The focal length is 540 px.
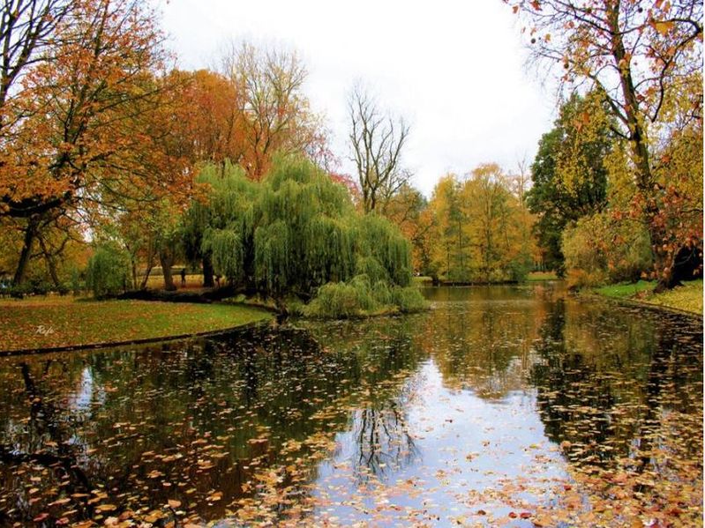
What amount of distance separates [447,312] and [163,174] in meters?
13.5

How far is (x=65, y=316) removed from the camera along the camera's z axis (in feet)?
55.3

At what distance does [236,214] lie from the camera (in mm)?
23730

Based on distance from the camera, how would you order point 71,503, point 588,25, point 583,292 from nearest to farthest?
point 71,503 < point 588,25 < point 583,292

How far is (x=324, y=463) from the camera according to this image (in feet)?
18.5

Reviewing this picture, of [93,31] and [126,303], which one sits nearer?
[93,31]

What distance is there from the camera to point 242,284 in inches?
983

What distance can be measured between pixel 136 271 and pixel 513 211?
36.8 m

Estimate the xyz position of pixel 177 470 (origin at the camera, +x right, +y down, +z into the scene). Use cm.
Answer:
(-178, 211, 550)

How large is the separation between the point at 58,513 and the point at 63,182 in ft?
32.9

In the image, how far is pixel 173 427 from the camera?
7.09 meters

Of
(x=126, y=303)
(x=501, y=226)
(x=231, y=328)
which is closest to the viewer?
(x=231, y=328)

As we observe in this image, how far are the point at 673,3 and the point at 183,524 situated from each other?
7.51 m

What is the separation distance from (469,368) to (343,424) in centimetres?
460

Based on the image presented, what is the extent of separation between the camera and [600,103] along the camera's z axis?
10379 millimetres

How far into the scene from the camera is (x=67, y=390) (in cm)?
941

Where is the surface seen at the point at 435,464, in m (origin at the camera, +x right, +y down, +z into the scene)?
(0.85, 2.05, 5.51)

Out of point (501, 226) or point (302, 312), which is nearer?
point (302, 312)

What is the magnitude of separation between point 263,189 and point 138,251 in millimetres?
9501

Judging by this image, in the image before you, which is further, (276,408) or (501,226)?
(501,226)

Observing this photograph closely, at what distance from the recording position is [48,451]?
617cm

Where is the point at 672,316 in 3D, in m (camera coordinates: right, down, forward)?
(11.39, 1.88, 19.20)

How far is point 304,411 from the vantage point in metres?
7.73
